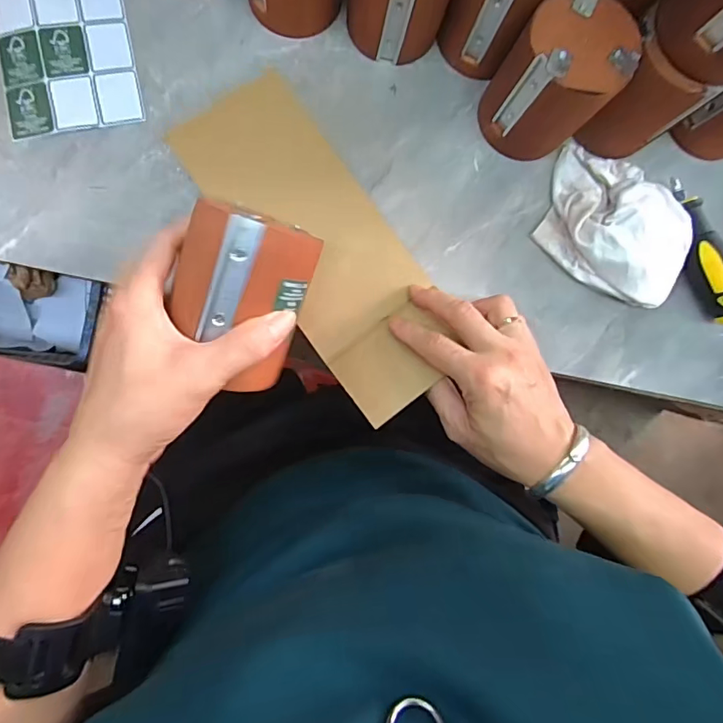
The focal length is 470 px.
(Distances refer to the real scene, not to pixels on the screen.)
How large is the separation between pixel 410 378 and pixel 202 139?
0.25m

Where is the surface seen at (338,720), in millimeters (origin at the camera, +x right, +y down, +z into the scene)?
(-8, 126, 181)

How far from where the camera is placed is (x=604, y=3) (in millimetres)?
294

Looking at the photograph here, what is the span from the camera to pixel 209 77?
14.39 inches

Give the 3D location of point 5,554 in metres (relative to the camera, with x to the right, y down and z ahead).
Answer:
(-0.179, 0.095, 0.245)

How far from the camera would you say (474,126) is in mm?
385

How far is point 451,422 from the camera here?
341mm

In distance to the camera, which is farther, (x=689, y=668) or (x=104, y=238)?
(x=104, y=238)

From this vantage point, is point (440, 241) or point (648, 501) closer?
point (648, 501)

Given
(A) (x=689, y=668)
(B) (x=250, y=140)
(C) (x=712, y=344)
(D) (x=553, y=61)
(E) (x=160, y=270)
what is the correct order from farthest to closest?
(C) (x=712, y=344) > (B) (x=250, y=140) > (D) (x=553, y=61) > (E) (x=160, y=270) > (A) (x=689, y=668)

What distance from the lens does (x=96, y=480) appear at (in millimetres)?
240

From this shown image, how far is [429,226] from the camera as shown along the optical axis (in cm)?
38.2

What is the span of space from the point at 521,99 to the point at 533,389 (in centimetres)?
21.3

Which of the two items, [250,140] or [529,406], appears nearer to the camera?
[529,406]

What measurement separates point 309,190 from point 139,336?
0.19 m

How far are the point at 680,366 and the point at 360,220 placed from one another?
0.30 m

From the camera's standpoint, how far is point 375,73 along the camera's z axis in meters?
0.38

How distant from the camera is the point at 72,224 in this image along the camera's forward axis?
35.3 cm

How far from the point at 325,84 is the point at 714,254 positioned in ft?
1.14

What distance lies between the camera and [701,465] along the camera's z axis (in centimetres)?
114.4

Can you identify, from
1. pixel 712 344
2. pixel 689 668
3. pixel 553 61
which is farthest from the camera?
pixel 712 344

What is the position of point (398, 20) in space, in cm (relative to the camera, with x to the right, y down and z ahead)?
(2.8, -26.2, 33.2)

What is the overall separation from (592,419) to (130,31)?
1.16 meters
